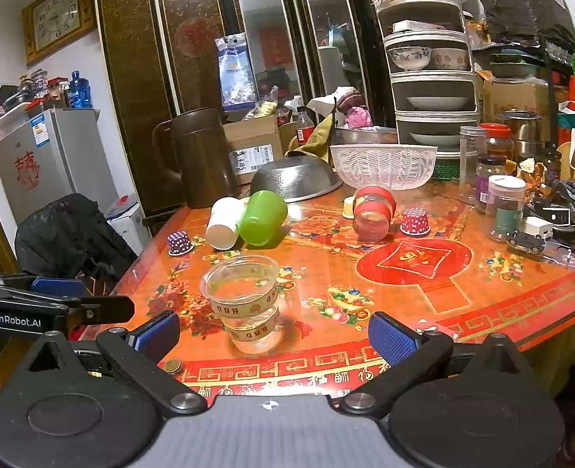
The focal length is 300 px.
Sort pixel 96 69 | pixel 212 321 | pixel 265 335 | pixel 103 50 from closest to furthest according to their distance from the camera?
pixel 265 335 → pixel 212 321 → pixel 103 50 → pixel 96 69

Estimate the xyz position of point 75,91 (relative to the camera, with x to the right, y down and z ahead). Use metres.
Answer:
(-1.323, -0.922, 1.361)

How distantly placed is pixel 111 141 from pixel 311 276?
1.909 m

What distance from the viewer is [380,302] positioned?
0.315 metres

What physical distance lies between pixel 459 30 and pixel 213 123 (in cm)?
68.0

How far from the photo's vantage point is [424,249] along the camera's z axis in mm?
396

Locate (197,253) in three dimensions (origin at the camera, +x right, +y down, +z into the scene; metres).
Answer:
(-0.160, 0.034, 0.513)

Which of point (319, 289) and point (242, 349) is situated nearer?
point (242, 349)

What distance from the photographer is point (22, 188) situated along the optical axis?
3.668 ft

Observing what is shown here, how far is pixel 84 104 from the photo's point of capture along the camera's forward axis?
147.6cm

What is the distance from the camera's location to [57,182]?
1.165m

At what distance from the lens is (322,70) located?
123.2 centimetres

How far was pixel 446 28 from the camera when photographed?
0.510 m

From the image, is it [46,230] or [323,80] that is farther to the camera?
[323,80]

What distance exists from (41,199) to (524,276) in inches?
72.39

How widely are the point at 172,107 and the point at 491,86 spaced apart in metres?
1.368

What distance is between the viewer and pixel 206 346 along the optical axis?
0.970 ft

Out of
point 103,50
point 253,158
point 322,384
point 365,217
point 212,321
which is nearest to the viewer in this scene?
point 322,384

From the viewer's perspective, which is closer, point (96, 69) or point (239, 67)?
point (239, 67)

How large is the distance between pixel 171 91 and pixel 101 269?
84.6cm

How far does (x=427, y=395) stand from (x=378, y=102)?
1.482 meters

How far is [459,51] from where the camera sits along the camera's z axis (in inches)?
20.54

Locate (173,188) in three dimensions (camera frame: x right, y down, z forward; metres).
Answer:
(-0.561, -0.226, 1.382)
